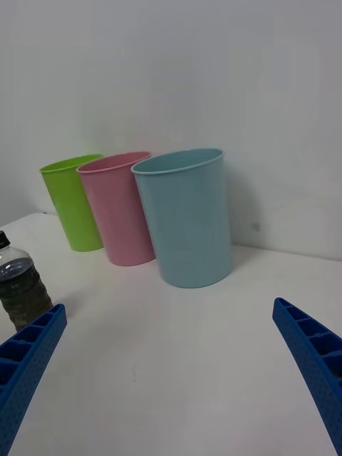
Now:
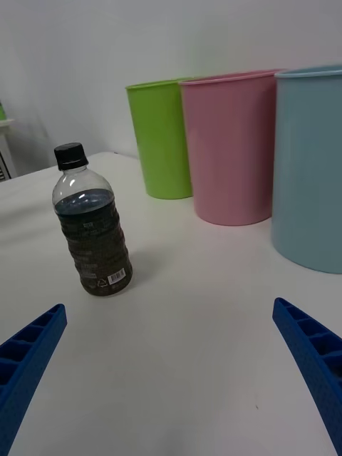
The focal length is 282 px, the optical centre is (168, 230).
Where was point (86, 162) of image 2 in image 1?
[8, 243]
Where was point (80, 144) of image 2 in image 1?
[2, 231]
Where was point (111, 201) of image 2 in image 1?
[31, 266]
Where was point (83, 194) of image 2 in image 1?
[9, 265]
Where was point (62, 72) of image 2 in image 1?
out of view
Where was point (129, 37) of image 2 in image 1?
[42, 123]
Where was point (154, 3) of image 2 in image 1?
[58, 102]
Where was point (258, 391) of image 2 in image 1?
[136, 373]
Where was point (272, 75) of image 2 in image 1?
[136, 164]
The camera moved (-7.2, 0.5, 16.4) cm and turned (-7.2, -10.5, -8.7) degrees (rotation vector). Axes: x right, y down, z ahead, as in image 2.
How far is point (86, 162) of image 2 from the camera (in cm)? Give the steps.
In image 1: (8, 243)
Lens distortion: small
Without the rotation = (8, 243) rotated by (7.2, 10.5, 8.7) degrees = (72, 189)
Parallax in y = 189 - 162 = 27 px
Pixels from centre = 189 - 230 = -41 px
Depth = (focal length * move down - pixels from centre * move ahead) / parallax = (282 * 0.5 - (-41) * 16.4) / 27 = (141 - (-672.4)) / 27 = 813.4 / 27 = 30.1 cm
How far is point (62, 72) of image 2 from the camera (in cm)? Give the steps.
In image 1: out of view, so can't triangulate
Estimated depth ≈ 108.7 cm
